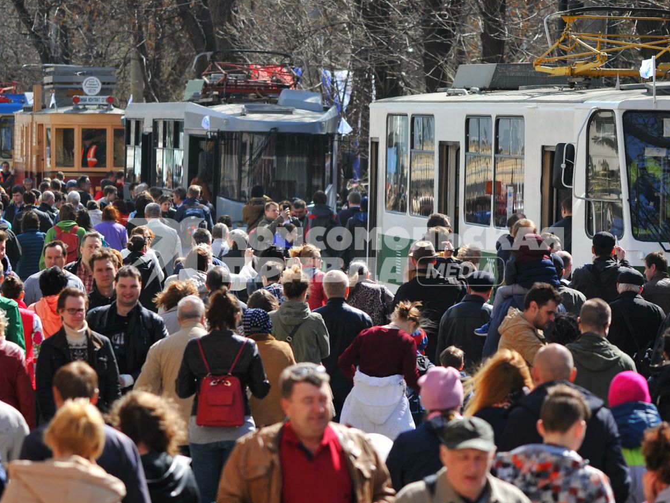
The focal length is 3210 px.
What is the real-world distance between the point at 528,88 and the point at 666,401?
22028 mm

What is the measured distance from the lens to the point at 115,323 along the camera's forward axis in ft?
63.0

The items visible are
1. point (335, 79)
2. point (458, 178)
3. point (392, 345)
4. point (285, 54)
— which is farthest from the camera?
point (335, 79)

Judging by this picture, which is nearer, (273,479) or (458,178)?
(273,479)

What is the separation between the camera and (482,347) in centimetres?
2162

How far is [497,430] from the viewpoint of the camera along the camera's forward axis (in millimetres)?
13263

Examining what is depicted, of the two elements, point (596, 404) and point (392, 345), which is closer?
point (596, 404)

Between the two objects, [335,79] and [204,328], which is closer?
[204,328]

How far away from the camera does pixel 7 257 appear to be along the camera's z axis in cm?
2715

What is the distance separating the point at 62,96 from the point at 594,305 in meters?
58.8

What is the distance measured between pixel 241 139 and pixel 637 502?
1534 inches

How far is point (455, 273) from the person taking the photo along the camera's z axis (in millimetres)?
25357

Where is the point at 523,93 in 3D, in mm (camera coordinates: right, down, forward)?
(2019, -1694, 34373)

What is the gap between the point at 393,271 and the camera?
127 ft

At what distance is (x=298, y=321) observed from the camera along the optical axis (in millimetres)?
19766

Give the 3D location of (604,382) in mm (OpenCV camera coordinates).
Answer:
(1367, 666, 16309)

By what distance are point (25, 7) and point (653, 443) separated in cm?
6905

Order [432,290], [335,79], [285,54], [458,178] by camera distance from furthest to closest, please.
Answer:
[335,79] → [285,54] → [458,178] → [432,290]

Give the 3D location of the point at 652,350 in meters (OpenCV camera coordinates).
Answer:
(2.06, 0.65, 20.89)

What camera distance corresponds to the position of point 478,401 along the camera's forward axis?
13.6 metres

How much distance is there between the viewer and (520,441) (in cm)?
1280

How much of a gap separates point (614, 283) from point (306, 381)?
12.2 metres

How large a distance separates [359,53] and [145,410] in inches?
1797
